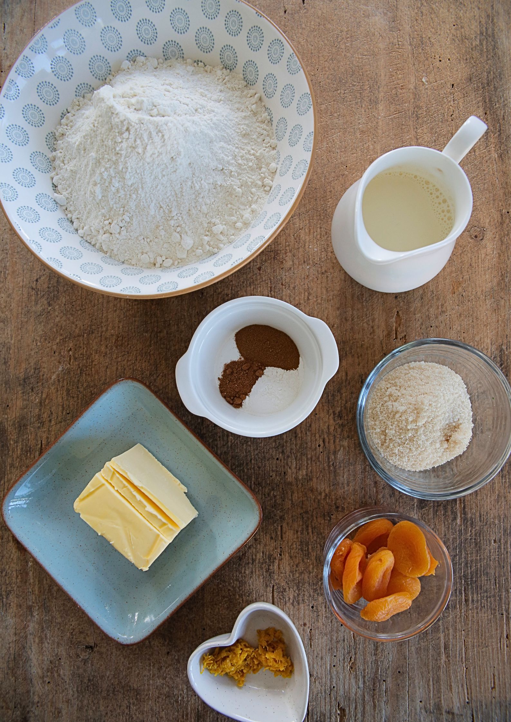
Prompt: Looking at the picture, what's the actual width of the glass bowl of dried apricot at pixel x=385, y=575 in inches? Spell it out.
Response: four inches

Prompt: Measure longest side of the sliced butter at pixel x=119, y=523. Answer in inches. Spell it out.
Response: three inches

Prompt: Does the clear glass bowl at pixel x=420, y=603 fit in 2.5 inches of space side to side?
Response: no

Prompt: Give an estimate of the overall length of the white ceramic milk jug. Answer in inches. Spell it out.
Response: five inches

